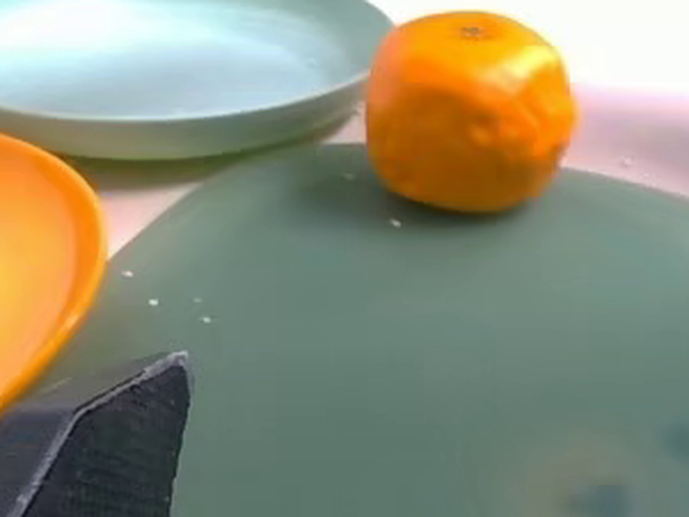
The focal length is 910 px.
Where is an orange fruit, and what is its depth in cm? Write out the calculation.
Location: (472, 106)
Edge pixels: (367, 112), (575, 112)
Size in the image = 575 − 367 = 208 px
Physical size ≈ 6.6 cm
Distance from the camera = focal length × physical size / size in the image = 910 × 6.6 / 208 = 28.9 cm
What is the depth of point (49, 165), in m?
0.277
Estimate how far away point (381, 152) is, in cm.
28.6
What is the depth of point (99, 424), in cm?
7.7
